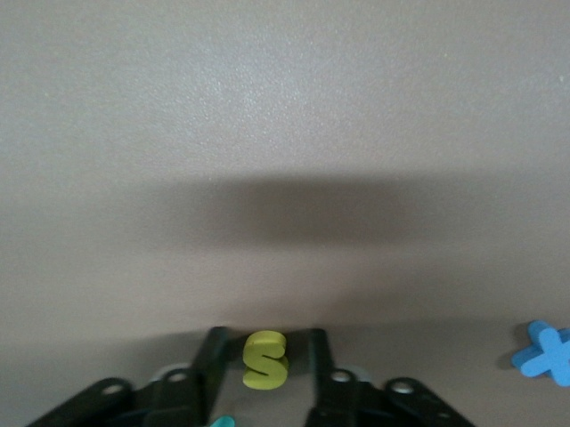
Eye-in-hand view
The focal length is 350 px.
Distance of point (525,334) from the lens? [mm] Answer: 152 mm
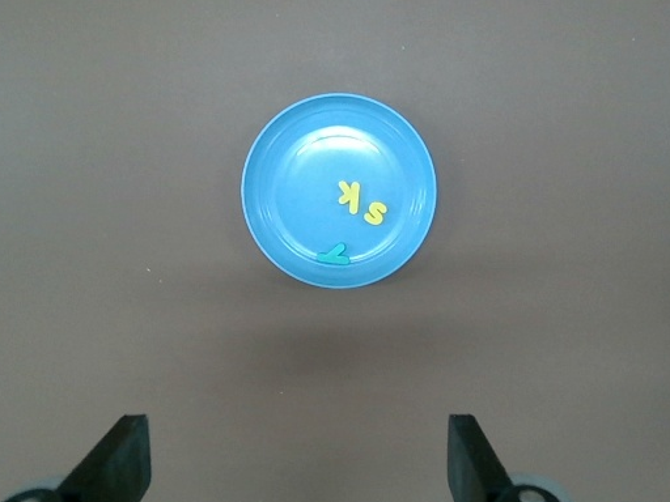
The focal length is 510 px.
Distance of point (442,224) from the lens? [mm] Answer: 538 mm
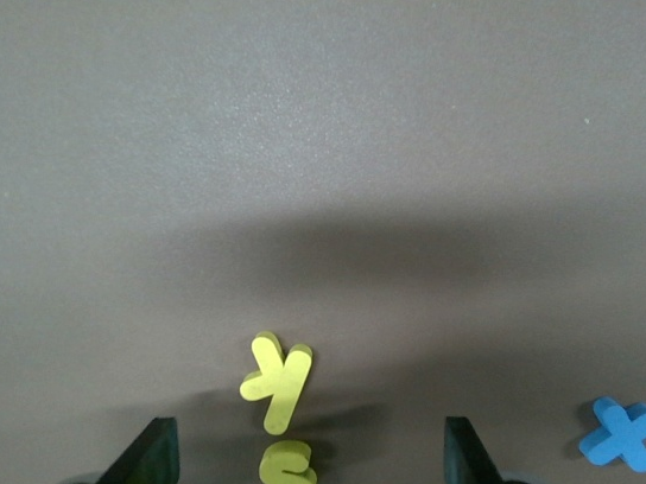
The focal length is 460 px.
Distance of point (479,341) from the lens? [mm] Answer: 165 mm
